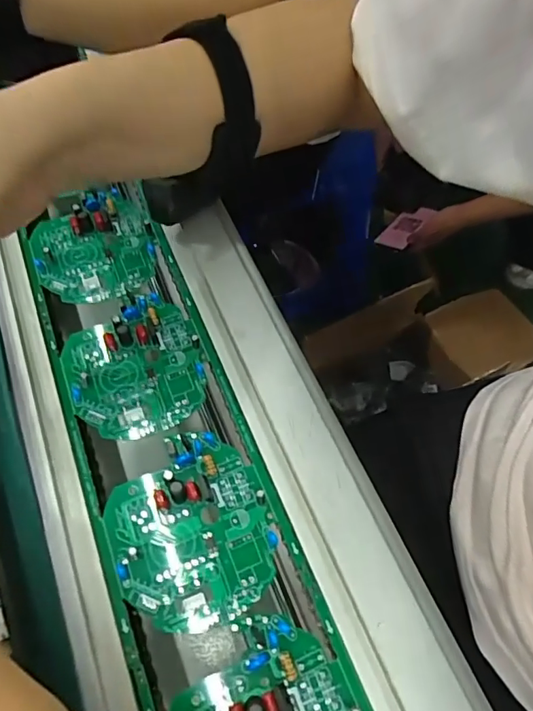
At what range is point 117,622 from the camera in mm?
238

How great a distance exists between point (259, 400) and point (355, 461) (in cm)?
6.5

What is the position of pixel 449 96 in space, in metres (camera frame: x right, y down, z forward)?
(0.103, -0.147, 0.279)

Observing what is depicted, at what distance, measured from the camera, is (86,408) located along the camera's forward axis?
28.9 centimetres

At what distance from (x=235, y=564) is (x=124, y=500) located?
6.8 cm

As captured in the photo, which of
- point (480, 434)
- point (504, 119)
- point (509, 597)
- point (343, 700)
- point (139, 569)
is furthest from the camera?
point (480, 434)

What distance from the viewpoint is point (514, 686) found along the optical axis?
326 mm

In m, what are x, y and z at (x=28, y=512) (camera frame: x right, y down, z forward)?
(-0.123, 0.081, 0.254)

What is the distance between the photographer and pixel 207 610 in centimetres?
24.1

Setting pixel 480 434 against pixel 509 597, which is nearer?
pixel 509 597

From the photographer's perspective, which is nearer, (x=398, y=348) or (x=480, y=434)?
(x=480, y=434)

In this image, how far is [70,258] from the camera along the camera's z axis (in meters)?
0.34

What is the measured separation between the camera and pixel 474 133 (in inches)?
11.23

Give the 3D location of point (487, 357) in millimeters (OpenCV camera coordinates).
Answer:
(452, 5, 1006)

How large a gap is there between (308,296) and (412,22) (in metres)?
0.66

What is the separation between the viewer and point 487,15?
0.808ft

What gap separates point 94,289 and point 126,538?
163 millimetres

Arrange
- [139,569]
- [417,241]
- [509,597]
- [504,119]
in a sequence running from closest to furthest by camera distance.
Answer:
[139,569] < [504,119] < [509,597] < [417,241]

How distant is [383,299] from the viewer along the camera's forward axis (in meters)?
0.88

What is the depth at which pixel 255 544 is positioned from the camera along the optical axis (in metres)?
0.26

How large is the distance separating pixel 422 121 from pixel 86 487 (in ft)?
0.95

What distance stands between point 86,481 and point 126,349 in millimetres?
84

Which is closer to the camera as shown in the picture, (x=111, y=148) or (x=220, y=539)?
(x=111, y=148)
